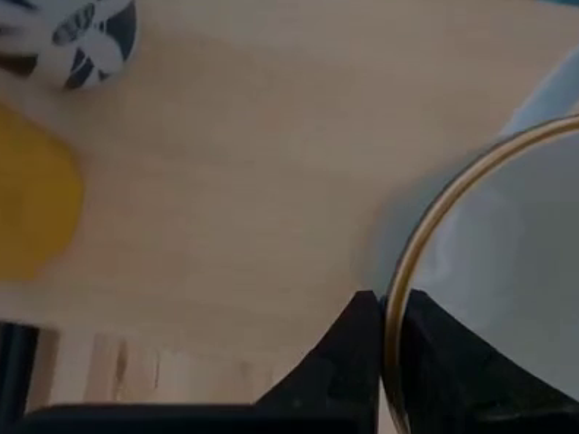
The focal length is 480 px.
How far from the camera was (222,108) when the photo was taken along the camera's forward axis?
8.31 inches

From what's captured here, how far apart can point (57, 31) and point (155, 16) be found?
49 millimetres

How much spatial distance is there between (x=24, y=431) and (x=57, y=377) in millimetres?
372

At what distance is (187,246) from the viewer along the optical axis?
0.205m

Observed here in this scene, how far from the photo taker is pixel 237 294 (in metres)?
0.202

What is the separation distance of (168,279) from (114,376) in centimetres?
19.6

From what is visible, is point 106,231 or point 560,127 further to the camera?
point 106,231

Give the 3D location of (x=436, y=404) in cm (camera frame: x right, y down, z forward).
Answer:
(2.3, 2.9, 7.0)

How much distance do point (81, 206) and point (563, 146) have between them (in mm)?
188

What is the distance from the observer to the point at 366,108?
8.06 inches

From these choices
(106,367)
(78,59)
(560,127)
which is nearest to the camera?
(560,127)

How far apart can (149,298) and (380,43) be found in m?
0.147

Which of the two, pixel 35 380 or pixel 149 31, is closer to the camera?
pixel 149 31

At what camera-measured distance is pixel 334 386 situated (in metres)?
0.063

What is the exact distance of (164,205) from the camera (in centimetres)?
20.8

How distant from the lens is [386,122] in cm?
20.4

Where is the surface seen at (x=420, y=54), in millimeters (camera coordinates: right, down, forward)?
(58, -72, 205)

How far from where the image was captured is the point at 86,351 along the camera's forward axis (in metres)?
0.363

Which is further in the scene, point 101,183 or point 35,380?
point 35,380

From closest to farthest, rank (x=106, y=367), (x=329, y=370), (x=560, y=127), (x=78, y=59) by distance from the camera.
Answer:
(x=329, y=370), (x=560, y=127), (x=78, y=59), (x=106, y=367)

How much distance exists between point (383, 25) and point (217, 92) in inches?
3.10

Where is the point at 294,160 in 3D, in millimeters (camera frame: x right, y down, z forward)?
(3, -24, 205)

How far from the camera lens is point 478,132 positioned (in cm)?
20.1
